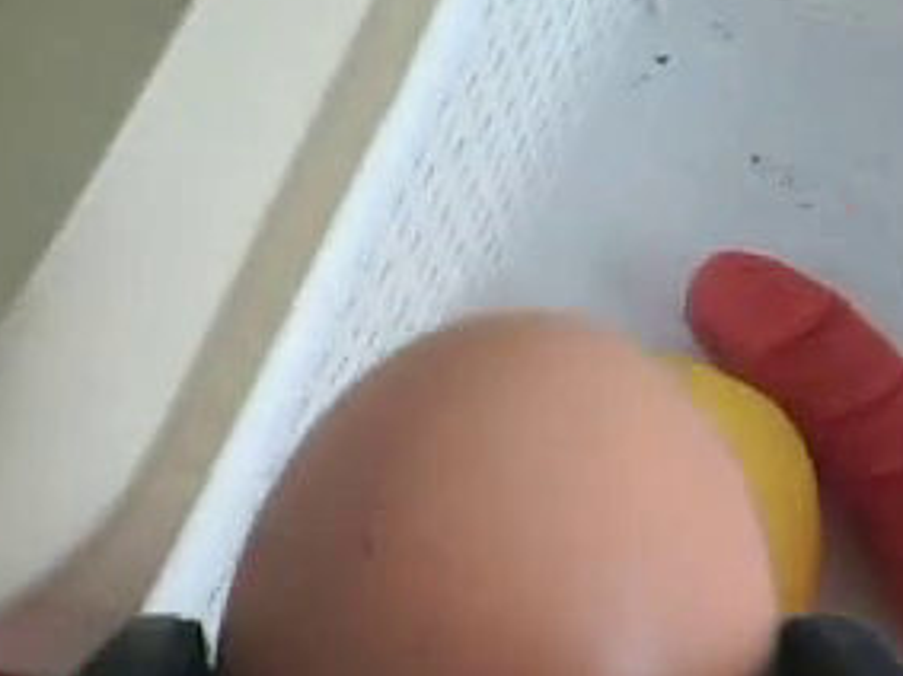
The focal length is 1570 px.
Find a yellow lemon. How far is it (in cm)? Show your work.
Location: (767, 435)
Edge pixels: (724, 373), (818, 586)
Span in pixels = √((818 − 724)² + (586 − 373)²) = 233 px
True span ≈ 4.1 cm
Distance = focal length × true span / span in pixels = 1570 × 4.1 / 233 = 27.6 cm
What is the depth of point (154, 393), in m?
0.242
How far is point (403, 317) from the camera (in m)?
0.286
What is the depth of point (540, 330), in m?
0.114
